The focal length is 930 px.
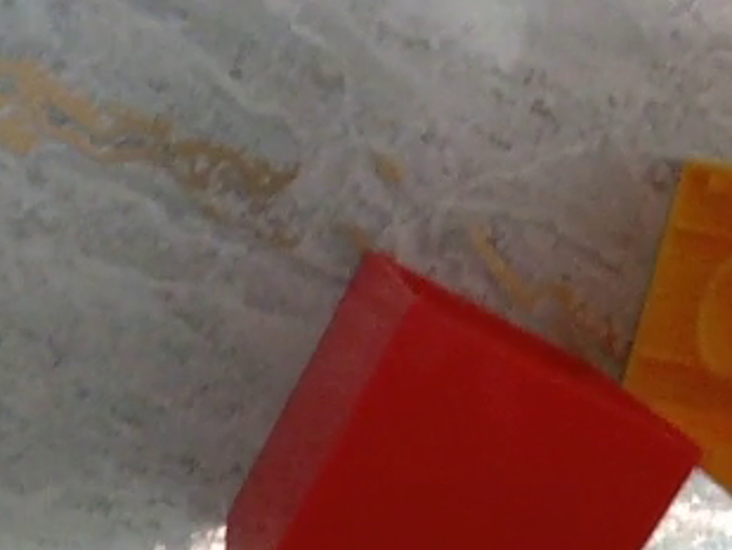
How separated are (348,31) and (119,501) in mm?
63

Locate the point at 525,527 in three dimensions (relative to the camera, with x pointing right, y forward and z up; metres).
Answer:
(0.015, 0.085, -0.024)

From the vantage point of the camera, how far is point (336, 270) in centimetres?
11.1

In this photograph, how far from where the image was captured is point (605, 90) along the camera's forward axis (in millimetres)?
111

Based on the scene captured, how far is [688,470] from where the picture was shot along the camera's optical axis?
85 millimetres

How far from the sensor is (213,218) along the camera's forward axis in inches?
4.25

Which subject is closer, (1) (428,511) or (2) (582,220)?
(1) (428,511)

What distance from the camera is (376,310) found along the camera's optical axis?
0.302 ft

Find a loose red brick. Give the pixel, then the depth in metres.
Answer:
(447, 518), 0.085 metres

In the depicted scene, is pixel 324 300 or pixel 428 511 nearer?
pixel 428 511

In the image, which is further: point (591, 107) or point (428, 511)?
point (591, 107)

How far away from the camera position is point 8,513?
11.1 centimetres

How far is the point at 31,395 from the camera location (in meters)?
0.109

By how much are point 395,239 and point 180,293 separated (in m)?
0.026

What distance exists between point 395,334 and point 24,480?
0.186 feet

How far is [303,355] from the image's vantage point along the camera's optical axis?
112 mm

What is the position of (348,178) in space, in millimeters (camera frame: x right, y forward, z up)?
(-2, 109, 11)

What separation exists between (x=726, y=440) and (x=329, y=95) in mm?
56
